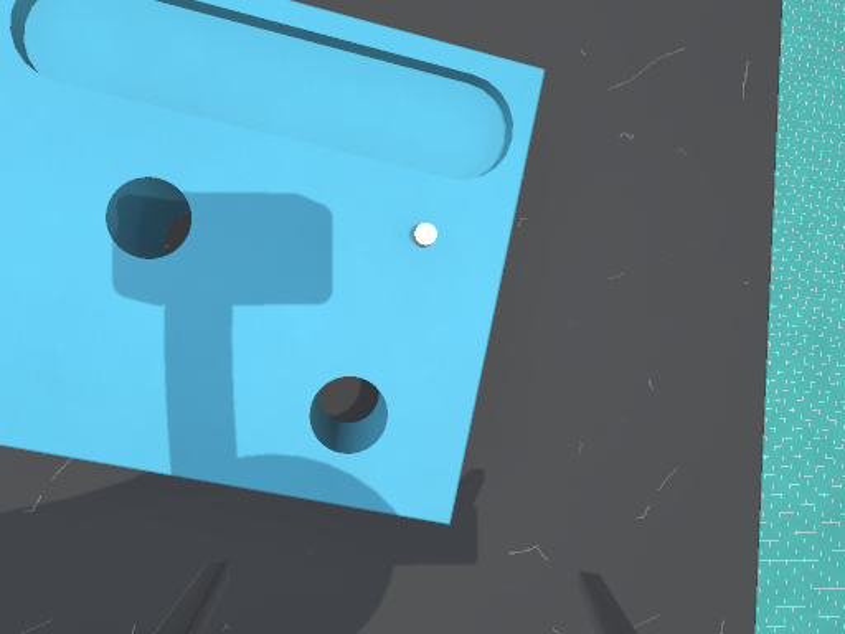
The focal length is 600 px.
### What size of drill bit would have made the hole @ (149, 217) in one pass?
21 mm

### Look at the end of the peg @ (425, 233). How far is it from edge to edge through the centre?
6 mm

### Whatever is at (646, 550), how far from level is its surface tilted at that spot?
0°

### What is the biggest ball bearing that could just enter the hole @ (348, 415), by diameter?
21 mm

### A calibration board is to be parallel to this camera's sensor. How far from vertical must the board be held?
83°

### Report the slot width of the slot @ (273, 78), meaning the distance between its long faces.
30 mm

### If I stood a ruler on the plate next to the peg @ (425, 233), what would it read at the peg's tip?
7 mm

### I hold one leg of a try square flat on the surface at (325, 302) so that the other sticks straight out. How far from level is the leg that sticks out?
90°

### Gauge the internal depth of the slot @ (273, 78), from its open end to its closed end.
7 mm

